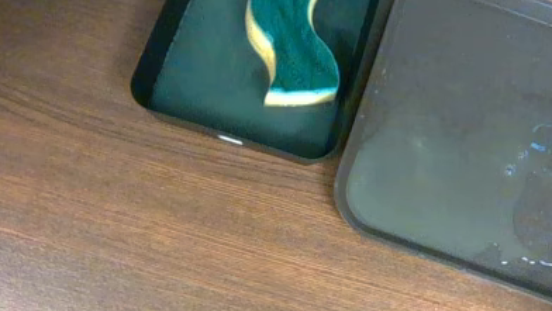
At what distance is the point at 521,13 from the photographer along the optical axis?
0.490m

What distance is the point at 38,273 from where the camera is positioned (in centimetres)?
39.1

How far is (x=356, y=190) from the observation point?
42.3 cm

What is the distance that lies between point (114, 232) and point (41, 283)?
0.073 m

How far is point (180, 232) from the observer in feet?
1.333

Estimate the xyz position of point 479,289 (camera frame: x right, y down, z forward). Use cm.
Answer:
(18.6, 12.2, 40.0)

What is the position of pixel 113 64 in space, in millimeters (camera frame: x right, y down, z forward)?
(-156, -87, 454)

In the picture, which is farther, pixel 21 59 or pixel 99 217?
pixel 21 59

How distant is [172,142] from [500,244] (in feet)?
1.050

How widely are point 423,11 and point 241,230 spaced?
0.969ft

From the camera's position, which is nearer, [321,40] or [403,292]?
[403,292]

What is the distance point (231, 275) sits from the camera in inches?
15.61

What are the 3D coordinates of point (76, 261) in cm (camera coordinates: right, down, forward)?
(-17.2, 9.2, 39.5)

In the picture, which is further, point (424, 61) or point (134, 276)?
point (424, 61)

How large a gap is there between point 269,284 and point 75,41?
0.299 metres

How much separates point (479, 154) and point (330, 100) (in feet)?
0.509

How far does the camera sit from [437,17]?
48.4cm

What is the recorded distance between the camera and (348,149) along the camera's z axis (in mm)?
433

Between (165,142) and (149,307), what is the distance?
14.9cm

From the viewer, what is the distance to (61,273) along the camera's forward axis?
39.2 centimetres

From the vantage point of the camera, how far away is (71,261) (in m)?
0.395
